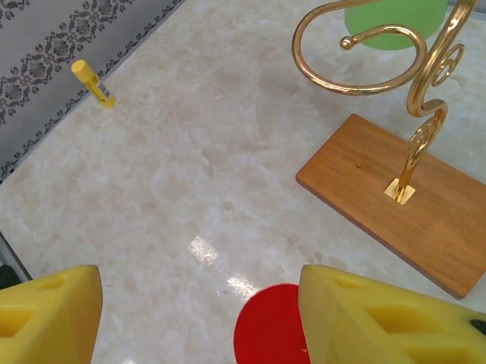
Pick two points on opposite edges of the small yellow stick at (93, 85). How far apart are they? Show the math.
Real size ≈ 10.7 cm
Opposite edges: (74, 61), (111, 107)
Size in pixels = sqrt((111 - 74)^2 + (107 - 61)^2) = 59 px
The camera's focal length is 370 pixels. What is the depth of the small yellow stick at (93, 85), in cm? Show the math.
Distance = focal length * real size / size in pixels = 370 * 10.7 / 59 = 67.1 cm
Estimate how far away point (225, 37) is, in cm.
66.9
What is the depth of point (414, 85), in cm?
24.6
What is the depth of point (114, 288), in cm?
49.0
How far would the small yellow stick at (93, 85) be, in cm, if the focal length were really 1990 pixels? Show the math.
Distance = focal length * real size / size in pixels = 1990 * 10.7 / 59 = 360.9 cm
